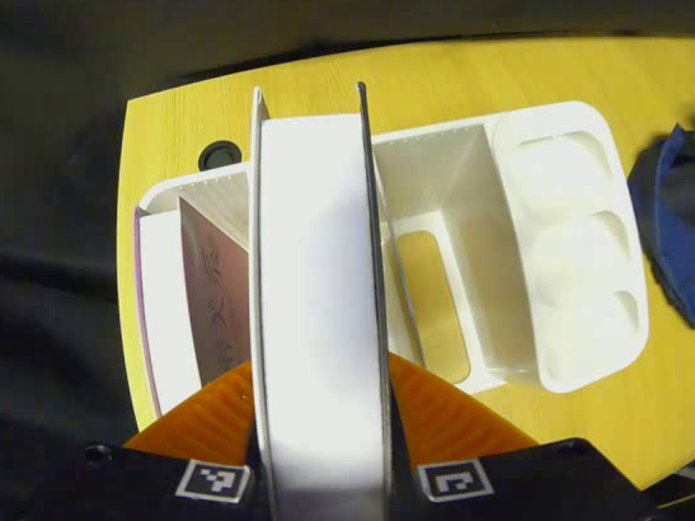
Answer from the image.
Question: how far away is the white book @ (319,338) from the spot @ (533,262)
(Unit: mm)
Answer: 211

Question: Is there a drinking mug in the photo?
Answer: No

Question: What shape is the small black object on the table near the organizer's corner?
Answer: Round

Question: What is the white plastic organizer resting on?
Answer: A yellow wooden tabletop

